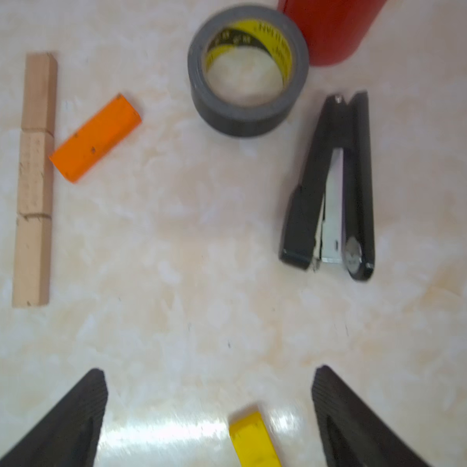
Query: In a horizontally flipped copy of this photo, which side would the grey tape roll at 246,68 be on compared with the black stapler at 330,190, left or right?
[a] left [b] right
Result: b
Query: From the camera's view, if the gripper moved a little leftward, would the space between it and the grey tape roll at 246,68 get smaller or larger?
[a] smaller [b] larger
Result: b
